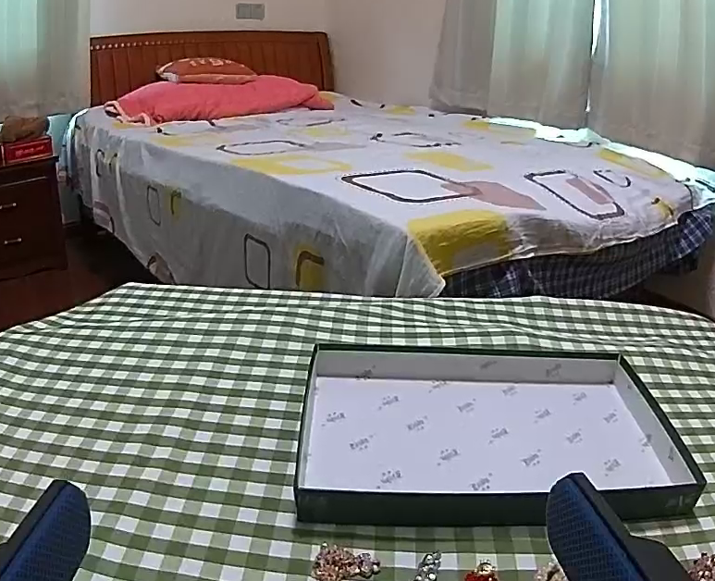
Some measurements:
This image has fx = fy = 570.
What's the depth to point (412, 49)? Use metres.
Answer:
About 2.606 m.
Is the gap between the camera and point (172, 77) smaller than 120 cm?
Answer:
No.
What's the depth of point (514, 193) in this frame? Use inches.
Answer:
About 45.3 in.
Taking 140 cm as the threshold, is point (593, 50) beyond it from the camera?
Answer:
Yes.
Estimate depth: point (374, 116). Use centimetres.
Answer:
About 226.9 cm.
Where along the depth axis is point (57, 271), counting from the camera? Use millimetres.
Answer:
About 2103 mm.
